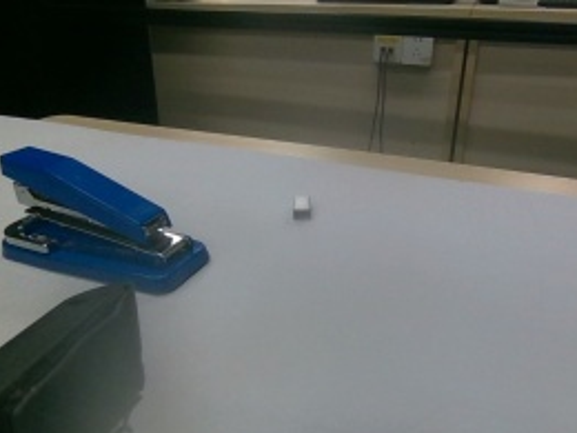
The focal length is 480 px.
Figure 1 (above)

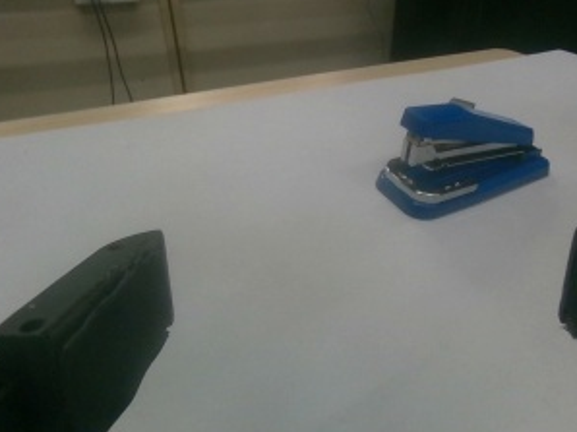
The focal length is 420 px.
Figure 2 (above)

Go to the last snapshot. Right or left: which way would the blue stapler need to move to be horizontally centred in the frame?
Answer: left
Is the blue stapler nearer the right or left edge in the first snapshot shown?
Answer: left
